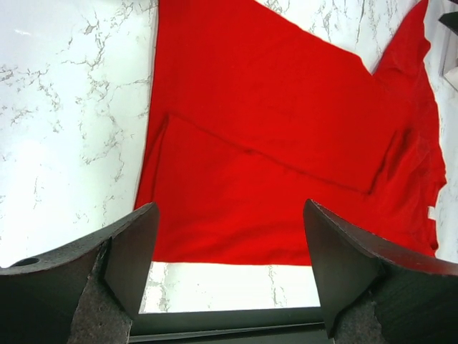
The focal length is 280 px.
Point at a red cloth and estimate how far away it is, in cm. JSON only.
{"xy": [270, 118], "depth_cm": 37.5}
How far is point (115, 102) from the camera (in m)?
0.281
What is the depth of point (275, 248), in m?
0.388
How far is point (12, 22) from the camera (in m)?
0.238
